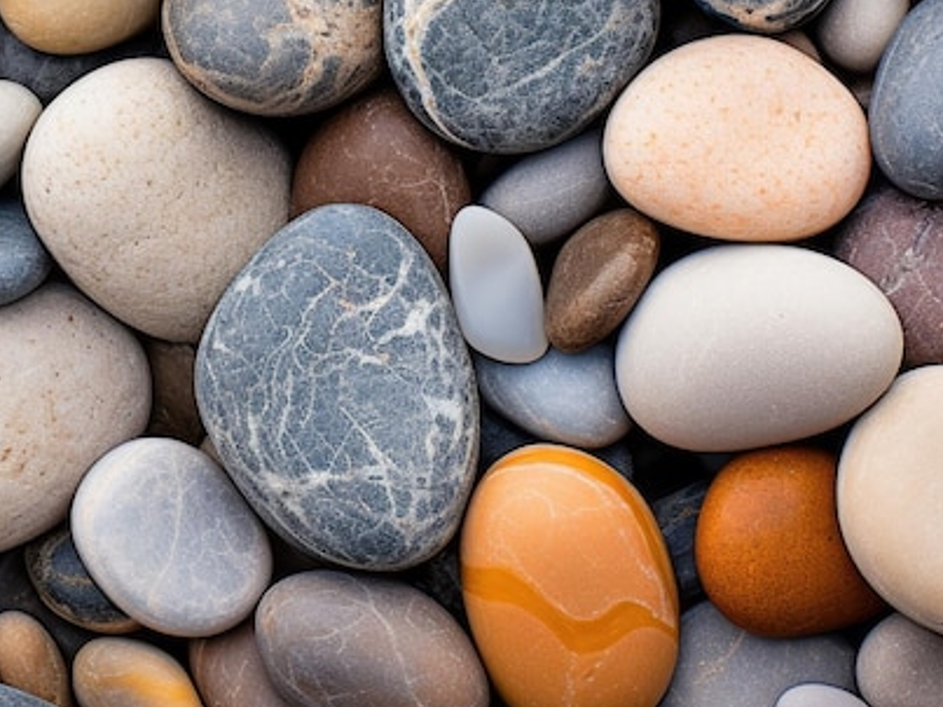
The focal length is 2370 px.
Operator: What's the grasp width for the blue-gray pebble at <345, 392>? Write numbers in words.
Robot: four centimetres
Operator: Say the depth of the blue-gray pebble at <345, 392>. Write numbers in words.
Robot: thirty-eight centimetres
